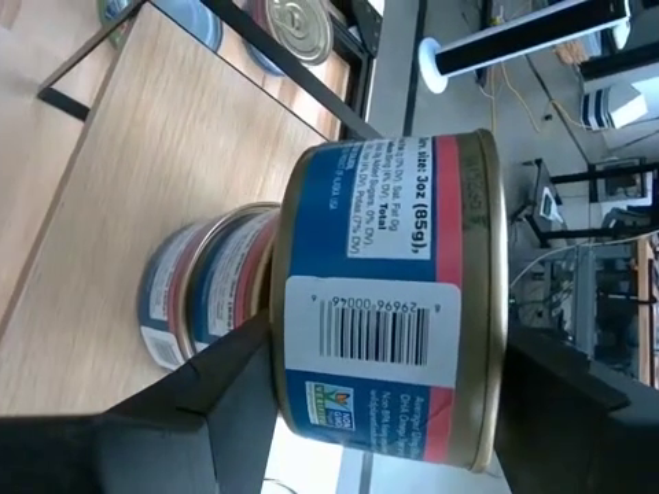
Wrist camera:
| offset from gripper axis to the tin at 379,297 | Left by 0.3 cm; up by 1.9 cm |
